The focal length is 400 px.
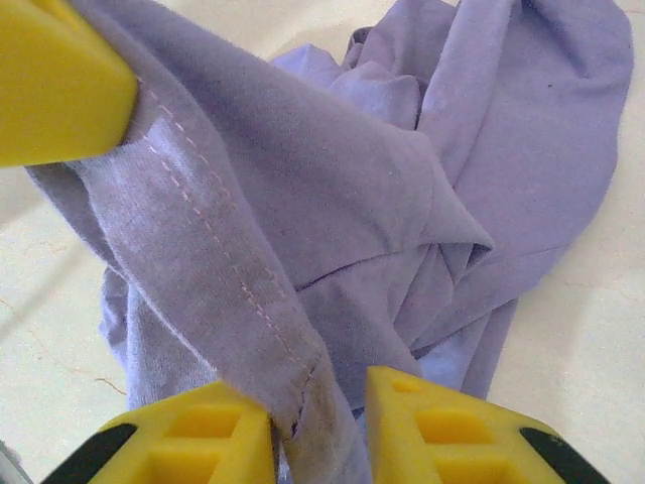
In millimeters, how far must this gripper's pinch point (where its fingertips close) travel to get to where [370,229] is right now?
45

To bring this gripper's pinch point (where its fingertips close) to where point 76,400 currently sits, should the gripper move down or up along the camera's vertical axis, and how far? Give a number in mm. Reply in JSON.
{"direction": "down", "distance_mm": 65}

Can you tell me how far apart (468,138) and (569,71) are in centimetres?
13.3

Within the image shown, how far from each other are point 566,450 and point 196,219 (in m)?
0.068

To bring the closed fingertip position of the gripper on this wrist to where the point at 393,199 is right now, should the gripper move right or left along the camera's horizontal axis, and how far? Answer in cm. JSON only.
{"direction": "right", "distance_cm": 2.0}

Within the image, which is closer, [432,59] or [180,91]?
[180,91]

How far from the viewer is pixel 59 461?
23.2 centimetres

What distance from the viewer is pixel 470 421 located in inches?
2.71

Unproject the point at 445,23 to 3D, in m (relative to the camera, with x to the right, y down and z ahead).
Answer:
(0.086, -0.149, 0.268)

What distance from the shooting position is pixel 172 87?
64 mm

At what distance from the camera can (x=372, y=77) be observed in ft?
0.678

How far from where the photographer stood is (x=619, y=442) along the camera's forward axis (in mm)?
186

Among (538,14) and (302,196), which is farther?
(538,14)

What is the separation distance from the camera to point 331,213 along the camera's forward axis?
0.345 ft

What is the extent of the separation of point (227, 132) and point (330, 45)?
0.277 metres

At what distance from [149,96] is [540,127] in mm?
212

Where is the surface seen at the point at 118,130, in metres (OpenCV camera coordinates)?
(-0.032, -0.018, 0.063)

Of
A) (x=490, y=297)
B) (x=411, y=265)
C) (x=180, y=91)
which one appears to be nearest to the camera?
(x=180, y=91)

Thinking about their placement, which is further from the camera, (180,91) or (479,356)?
(479,356)

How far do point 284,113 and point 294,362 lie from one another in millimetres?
50

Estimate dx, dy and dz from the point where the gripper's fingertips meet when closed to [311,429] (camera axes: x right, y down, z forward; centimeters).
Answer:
(-0.3, 0.3, -1.6)

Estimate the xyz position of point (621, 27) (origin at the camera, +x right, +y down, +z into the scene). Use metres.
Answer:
(0.195, -0.139, 0.255)

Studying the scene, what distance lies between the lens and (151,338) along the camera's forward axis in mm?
93

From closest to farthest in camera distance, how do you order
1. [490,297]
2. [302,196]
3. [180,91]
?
[180,91], [302,196], [490,297]

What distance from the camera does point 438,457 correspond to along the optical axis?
58 millimetres

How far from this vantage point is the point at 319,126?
0.090 meters
